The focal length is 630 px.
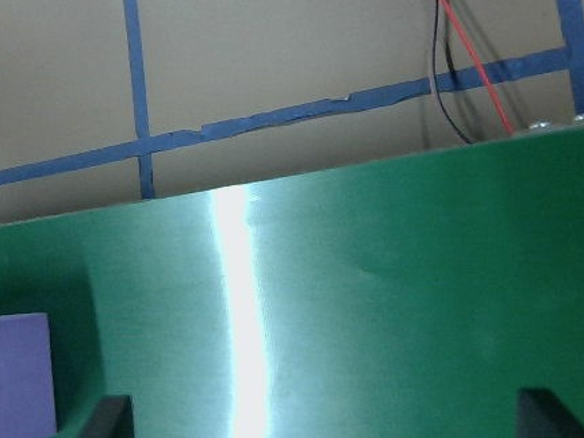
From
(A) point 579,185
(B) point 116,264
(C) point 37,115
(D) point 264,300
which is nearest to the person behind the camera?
(A) point 579,185

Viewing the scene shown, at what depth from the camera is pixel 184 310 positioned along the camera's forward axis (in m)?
0.280

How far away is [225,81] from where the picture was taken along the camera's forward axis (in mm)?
350

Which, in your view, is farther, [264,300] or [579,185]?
[264,300]

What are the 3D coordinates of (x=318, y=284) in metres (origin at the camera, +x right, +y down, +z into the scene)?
(0.010, 0.026, 0.252)

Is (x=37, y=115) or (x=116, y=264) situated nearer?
(x=116, y=264)

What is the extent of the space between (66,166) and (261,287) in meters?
0.202

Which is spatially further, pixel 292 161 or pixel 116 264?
pixel 292 161

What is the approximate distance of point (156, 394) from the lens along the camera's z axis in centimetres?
28.6

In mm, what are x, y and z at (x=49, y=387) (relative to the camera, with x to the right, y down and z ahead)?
(-118, 82, 308)

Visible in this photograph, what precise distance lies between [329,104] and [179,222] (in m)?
0.102

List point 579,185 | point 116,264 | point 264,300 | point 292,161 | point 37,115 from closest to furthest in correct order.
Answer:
point 579,185
point 264,300
point 116,264
point 292,161
point 37,115

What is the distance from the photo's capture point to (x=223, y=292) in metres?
0.271

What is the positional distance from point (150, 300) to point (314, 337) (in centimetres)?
8.1

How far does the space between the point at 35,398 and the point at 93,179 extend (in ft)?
0.469

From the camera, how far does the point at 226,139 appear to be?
350 mm

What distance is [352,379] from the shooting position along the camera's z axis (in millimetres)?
247

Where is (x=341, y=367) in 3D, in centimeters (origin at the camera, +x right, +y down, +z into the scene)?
(1.9, 5.8, 24.9)

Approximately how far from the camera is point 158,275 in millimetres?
285

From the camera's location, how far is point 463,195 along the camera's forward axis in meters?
0.227

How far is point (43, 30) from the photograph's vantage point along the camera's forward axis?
0.410 m
